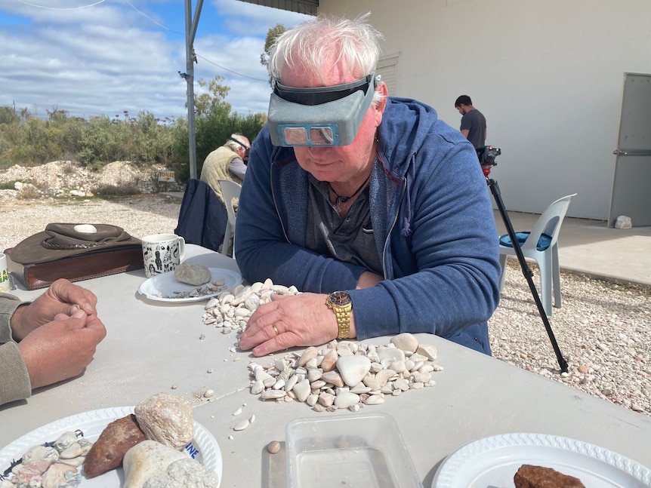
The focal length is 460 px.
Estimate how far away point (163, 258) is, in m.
1.709
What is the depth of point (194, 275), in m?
1.593
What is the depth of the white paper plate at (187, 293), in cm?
157.6
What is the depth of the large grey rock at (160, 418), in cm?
74.6
